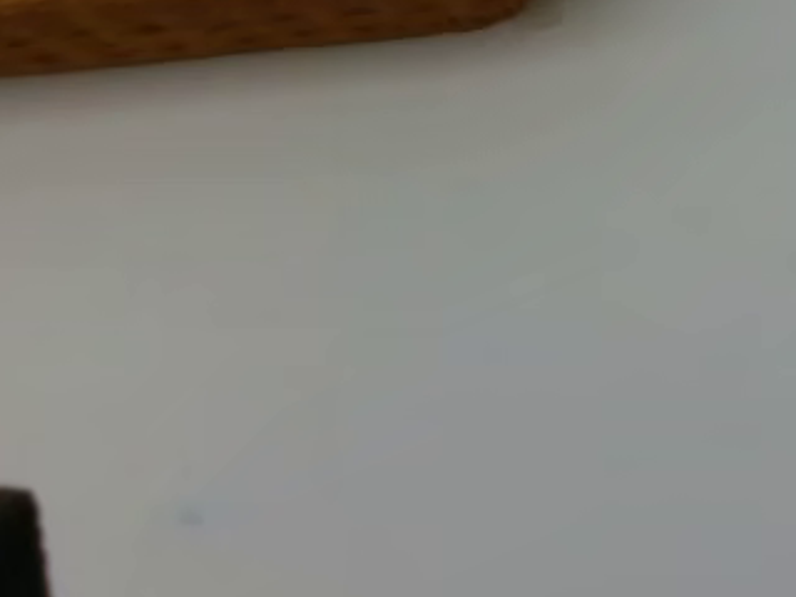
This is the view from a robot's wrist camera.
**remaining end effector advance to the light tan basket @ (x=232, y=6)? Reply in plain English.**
39.5 centimeters from the fingertips.

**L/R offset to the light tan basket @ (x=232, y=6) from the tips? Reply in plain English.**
Estimate: 12.8 centimeters to the left.

